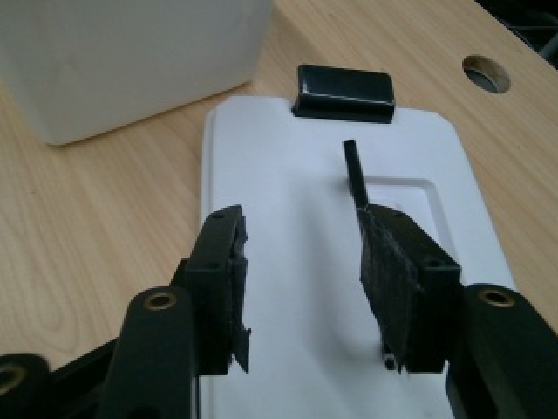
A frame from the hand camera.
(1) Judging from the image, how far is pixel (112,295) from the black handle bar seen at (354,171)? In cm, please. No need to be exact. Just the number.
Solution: 15
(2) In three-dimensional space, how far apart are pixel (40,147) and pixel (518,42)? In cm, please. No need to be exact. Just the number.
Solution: 45
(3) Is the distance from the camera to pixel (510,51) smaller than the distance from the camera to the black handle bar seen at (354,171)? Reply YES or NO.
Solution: NO
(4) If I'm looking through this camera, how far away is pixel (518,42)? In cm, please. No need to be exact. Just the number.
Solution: 39
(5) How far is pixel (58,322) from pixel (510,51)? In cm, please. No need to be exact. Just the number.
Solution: 45
